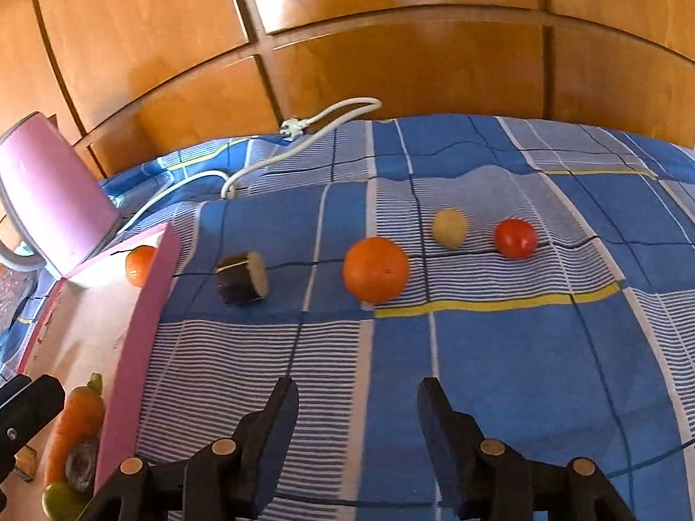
viewer distance to the small yellow fruit (centimeters):
20.7
true width of the small yellow fruit (centimeters):
2.6
distance from camera to the pink-rimmed tray (centimeters):
19.8
